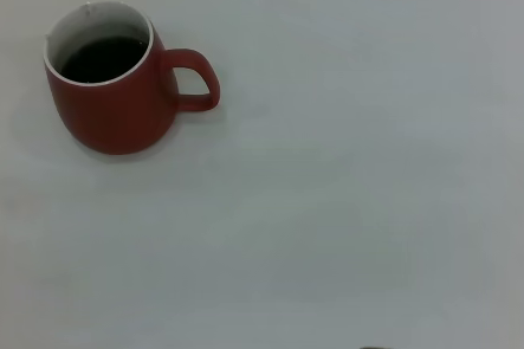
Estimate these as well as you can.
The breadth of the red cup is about 0.09 m.
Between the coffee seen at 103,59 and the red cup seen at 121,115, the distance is 0.08 m.
